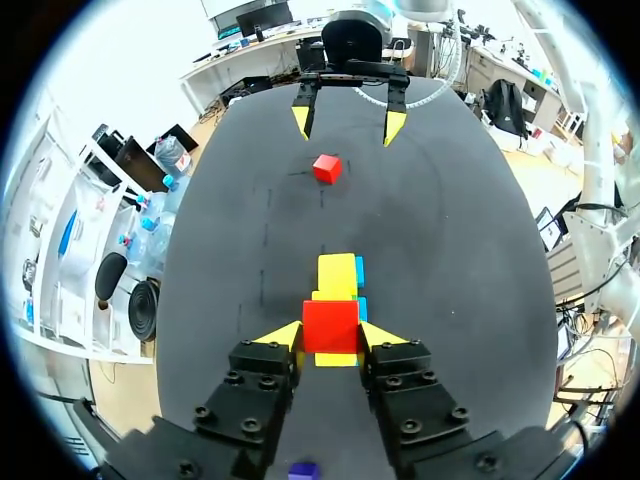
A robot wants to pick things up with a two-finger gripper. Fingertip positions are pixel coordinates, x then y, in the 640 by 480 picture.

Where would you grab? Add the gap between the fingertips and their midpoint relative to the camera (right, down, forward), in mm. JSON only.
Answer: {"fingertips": [[307, 173], [346, 177]], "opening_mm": 64, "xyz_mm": [-5, -107, 314]}

